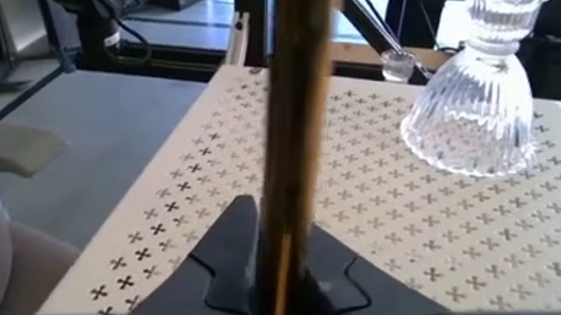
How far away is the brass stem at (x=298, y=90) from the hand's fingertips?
Roughly 2.0 in.

